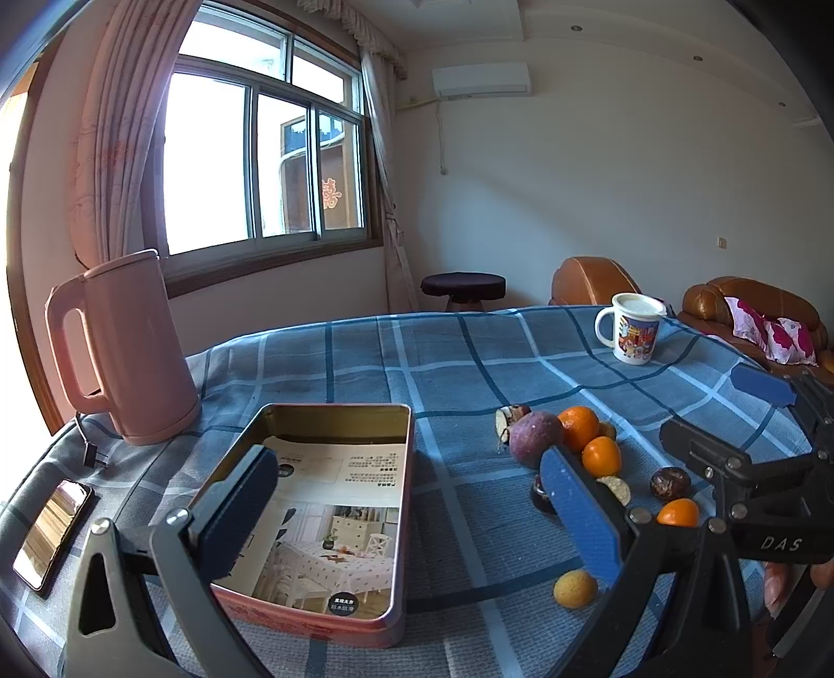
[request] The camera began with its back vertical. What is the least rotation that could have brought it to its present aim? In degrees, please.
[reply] About 20°.
